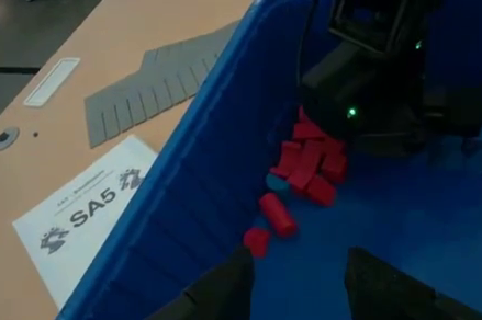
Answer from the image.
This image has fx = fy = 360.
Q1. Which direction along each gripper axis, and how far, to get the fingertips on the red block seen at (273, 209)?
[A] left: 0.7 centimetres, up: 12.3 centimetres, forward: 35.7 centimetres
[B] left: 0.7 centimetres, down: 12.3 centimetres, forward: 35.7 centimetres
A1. B

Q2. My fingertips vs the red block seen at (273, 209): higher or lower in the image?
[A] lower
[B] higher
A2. A

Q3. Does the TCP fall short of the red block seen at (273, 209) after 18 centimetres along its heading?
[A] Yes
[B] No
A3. A

